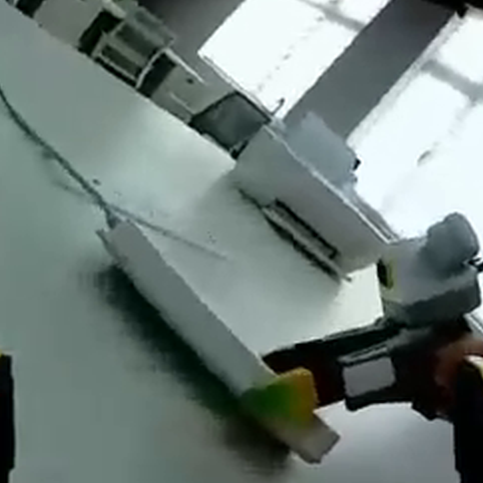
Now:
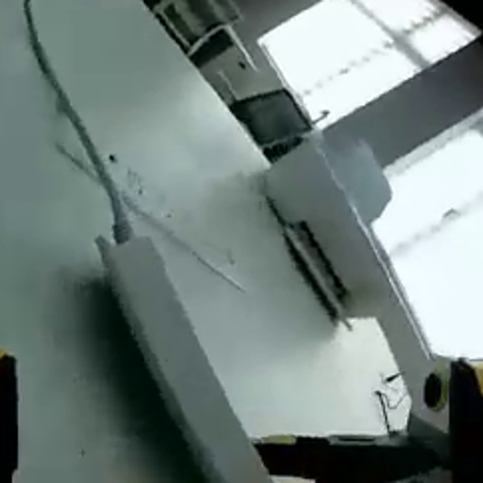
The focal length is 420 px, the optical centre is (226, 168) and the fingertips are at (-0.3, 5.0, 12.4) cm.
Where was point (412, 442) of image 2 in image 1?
[390, 322]
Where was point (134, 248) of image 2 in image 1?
[134, 234]
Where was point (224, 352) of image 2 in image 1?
[231, 308]
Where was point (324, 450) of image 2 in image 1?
[316, 345]
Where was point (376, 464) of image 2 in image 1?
[356, 343]
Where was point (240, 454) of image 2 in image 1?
[249, 364]
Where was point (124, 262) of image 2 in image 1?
[130, 244]
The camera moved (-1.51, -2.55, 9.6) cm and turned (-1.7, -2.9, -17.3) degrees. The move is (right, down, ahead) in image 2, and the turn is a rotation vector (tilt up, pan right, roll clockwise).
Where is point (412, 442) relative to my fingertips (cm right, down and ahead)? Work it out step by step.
Match in image 1: (390, 322)
Lens distortion: too large to triangulate
Estimated depth ~ 20.4 cm
Right of the camera ~ 11.7 cm
Down from the camera ~ 17.3 cm
Offset = (right, down, depth) - fingertips = (11.7, 17.3, 20.4) - (-0.3, 5.0, 12.4) = (12.0, 12.3, 8.0) cm
Between the fingers? no
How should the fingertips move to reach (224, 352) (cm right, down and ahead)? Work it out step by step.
Match in image 1: (231, 308)
Lens distortion: too large to triangulate
Estimated depth ~ 33.5 cm
Right of the camera ~ -0.2 cm
Down from the camera ~ 15.7 cm
Offset = (right, down, depth) - fingertips = (-0.2, 15.7, 33.5) - (-0.3, 5.0, 12.4) = (0.1, 10.7, 21.1) cm
Between the fingers? no
